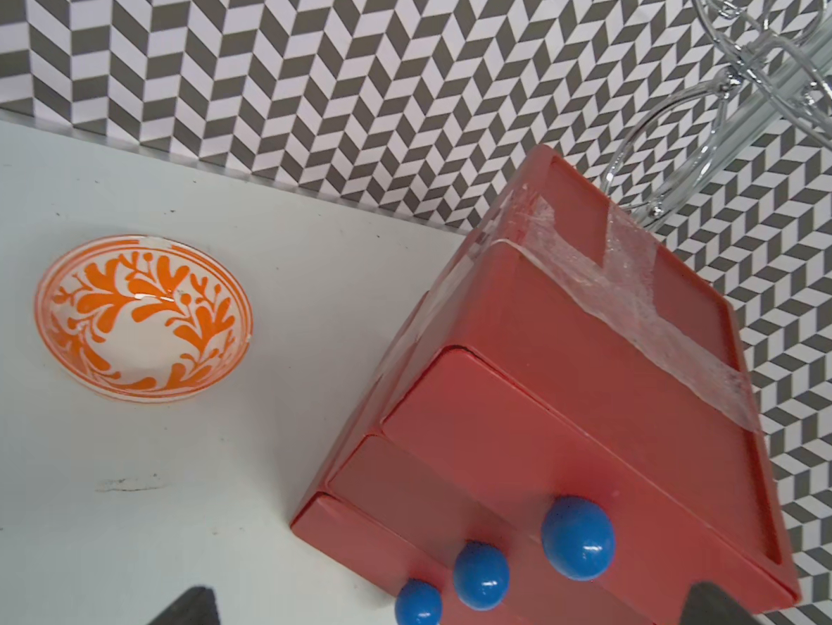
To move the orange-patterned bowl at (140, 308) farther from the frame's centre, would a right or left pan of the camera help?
Right.
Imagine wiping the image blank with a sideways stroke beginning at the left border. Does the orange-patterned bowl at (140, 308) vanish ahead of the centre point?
Yes.
